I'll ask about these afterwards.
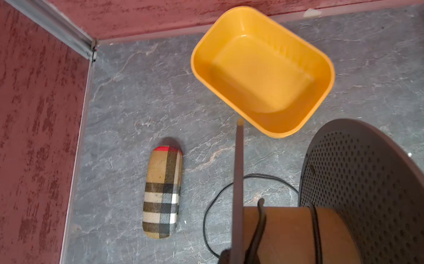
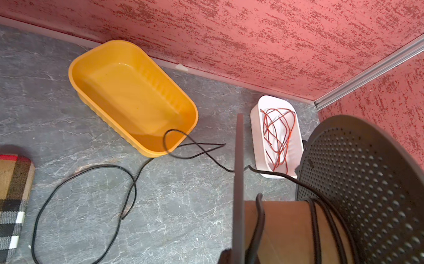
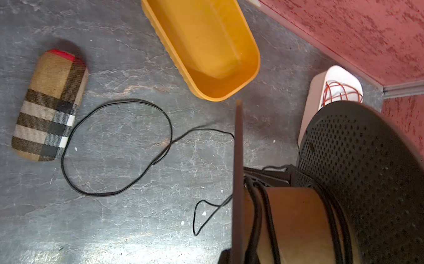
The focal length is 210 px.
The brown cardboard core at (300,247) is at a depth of 0.103 m.
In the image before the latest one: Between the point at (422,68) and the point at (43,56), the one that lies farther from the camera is the point at (422,68).
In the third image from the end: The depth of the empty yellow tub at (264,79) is 0.427 m.
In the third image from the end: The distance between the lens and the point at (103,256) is 0.439 m.
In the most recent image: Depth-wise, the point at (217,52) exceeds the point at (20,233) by 0.113 m.
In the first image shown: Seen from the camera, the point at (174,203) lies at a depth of 0.395 m.
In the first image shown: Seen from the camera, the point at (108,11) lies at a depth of 0.516 m.
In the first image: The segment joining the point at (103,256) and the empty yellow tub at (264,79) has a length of 0.461 m.
